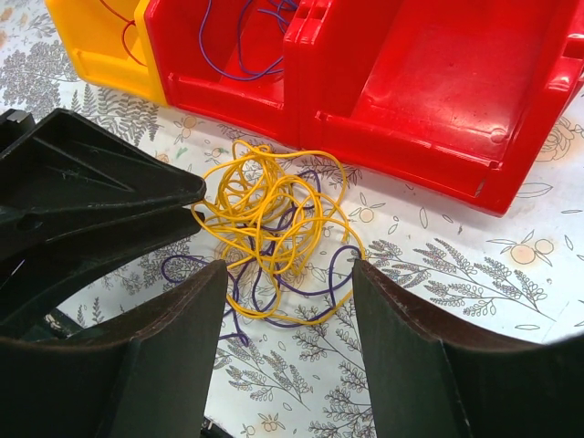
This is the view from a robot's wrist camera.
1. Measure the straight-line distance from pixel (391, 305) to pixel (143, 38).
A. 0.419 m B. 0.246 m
B.
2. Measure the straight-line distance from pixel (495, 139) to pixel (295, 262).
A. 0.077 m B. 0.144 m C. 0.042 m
B.
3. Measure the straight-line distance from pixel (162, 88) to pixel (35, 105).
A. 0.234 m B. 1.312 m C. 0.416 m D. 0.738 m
A.
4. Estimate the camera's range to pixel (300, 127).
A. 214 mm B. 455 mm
A.
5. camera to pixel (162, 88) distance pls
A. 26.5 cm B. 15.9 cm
A.
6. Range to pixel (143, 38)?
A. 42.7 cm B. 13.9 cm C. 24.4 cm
C.
